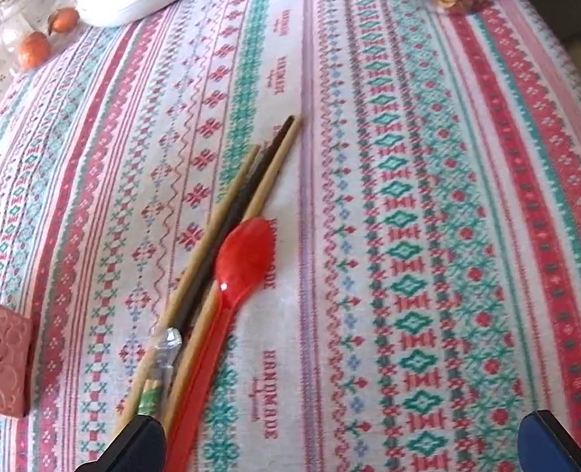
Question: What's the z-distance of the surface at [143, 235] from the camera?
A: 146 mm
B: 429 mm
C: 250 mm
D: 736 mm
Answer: C: 250 mm

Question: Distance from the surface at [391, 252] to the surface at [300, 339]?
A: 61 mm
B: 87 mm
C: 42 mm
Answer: A: 61 mm

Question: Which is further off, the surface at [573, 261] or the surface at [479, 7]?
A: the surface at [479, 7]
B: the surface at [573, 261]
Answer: A: the surface at [479, 7]

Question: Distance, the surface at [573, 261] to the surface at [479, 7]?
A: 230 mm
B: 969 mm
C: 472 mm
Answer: A: 230 mm

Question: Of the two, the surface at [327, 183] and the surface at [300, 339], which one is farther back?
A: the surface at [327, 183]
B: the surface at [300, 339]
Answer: A: the surface at [327, 183]

